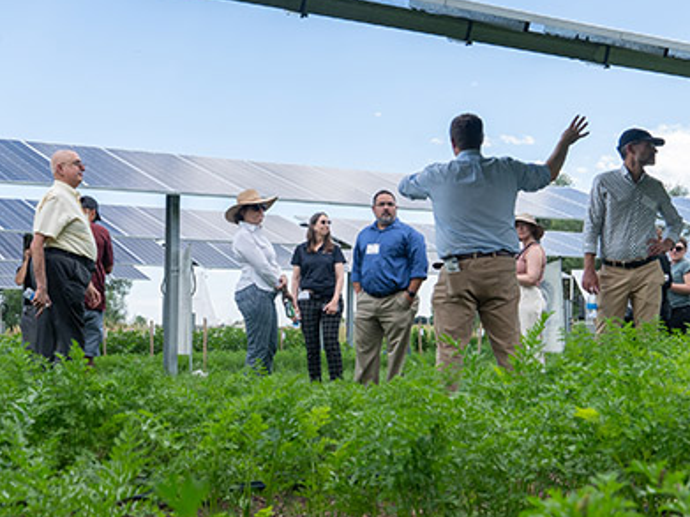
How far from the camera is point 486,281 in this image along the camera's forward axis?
6.40 meters

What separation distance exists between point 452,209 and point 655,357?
7.63 feet

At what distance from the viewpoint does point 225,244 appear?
22758 millimetres

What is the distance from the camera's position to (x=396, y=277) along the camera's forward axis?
27.0 feet

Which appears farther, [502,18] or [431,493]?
[502,18]

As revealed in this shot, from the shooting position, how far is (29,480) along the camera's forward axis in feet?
8.21

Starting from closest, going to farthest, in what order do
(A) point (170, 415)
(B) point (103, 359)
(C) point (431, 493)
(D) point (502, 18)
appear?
(C) point (431, 493) < (A) point (170, 415) < (B) point (103, 359) < (D) point (502, 18)

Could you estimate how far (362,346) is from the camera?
8290mm

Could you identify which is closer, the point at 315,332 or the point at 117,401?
the point at 117,401

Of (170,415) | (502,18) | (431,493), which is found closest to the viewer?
(431,493)

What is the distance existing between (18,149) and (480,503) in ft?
37.1

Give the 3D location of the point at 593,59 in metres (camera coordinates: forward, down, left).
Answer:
(10.19, -2.05, -2.52)

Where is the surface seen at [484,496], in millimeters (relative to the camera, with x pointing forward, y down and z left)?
(3420, 819, -470)

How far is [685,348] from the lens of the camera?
16.4 feet

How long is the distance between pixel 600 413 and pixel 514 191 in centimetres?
329

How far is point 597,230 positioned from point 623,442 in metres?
4.62

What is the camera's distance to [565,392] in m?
4.01

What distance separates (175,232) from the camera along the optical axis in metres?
10.8

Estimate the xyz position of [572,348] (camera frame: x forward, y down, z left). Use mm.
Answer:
(4784, 427, -1073)

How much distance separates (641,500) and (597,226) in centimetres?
471

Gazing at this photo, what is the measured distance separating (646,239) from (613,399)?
4303 mm

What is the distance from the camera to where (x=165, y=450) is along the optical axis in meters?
3.79

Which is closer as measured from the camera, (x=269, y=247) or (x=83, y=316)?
(x=83, y=316)
